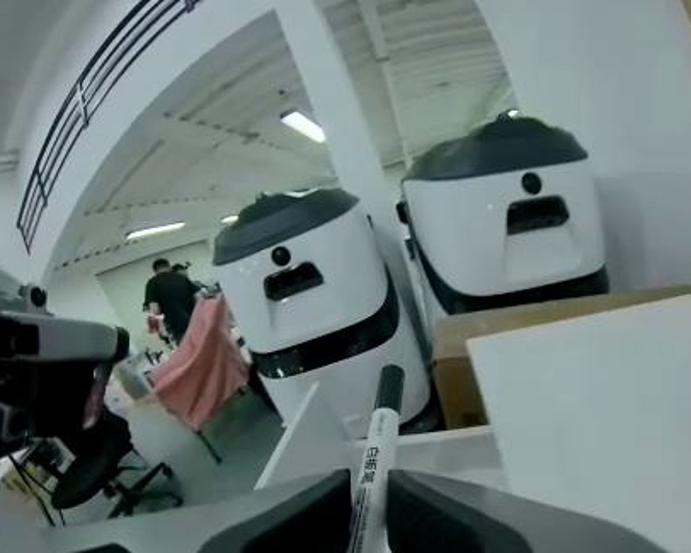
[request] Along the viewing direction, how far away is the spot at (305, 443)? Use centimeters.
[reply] The camera sees the spot at (305, 443) at a depth of 25.6 cm.
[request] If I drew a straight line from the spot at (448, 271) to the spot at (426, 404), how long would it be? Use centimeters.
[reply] The direct distance between the spot at (448, 271) and the spot at (426, 404) works out to 54.2 cm.
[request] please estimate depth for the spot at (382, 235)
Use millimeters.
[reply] The spot at (382, 235) appears at a camera distance of 1330 mm.
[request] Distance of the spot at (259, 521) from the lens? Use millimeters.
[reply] The distance from the camera to the spot at (259, 521) is 50 mm.
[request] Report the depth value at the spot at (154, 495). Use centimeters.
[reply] The range from the camera to the spot at (154, 495) is 114.8 cm.
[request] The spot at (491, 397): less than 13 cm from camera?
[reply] nope
